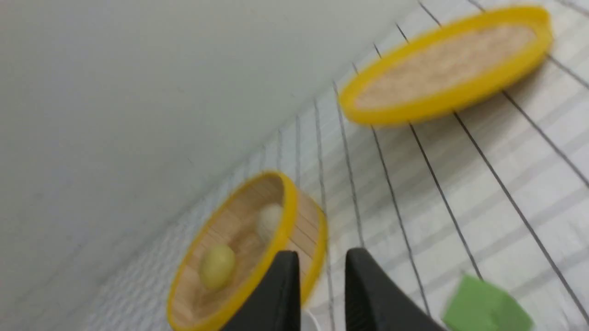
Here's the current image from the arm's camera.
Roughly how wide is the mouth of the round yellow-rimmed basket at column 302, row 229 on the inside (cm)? 20.8 centimeters
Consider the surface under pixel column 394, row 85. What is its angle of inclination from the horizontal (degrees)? 22 degrees
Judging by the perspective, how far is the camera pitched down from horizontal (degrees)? 23 degrees
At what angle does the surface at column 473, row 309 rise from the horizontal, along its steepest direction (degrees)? 5 degrees
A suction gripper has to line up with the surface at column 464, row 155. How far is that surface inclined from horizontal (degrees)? 0 degrees
